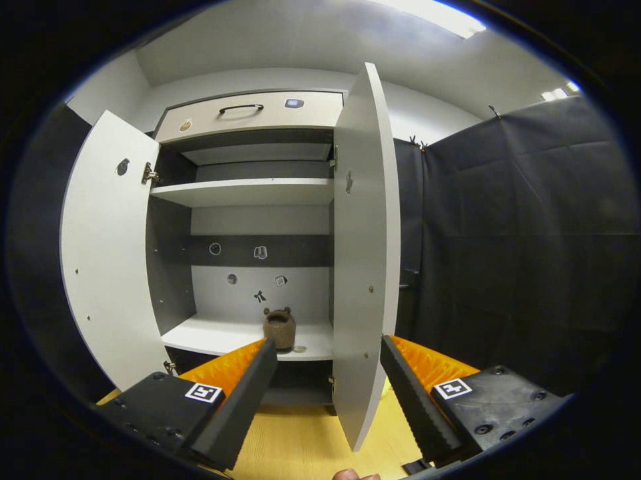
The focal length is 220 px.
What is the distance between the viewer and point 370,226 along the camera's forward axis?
228 millimetres

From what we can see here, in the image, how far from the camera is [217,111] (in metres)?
0.397

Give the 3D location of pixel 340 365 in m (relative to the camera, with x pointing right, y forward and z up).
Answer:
(0.039, 0.364, -0.287)

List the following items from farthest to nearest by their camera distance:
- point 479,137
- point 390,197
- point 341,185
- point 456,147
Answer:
point 456,147
point 479,137
point 341,185
point 390,197

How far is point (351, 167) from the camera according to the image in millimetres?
301

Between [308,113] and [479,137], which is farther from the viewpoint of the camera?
[479,137]

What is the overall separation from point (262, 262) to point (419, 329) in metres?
1.087

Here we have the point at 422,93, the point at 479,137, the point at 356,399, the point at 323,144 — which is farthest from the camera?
the point at 422,93

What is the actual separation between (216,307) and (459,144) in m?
1.427

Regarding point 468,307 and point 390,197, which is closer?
point 390,197

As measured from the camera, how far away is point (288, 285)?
71.3cm

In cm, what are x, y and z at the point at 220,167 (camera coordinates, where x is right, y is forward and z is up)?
(-35.4, 65.8, 29.1)

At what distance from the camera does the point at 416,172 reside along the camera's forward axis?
1.208 metres

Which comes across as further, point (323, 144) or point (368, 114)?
point (323, 144)

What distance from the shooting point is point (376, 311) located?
0.204 metres

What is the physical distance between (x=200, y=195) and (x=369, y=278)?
500 mm

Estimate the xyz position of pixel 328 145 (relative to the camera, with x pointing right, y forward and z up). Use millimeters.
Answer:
(22, 548, 301)

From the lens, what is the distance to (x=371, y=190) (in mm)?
222

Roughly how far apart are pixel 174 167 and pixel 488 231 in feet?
3.979

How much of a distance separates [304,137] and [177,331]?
2.324 ft

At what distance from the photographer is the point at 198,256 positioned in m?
0.677

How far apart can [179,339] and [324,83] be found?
196.2 cm

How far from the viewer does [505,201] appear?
0.634 m
